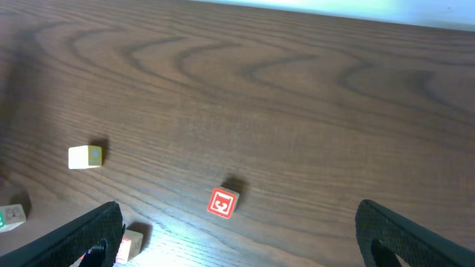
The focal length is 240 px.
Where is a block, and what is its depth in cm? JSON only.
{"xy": [84, 155], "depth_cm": 33.5}
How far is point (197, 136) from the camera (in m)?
0.35
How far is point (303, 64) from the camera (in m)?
0.34
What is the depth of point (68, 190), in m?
0.36
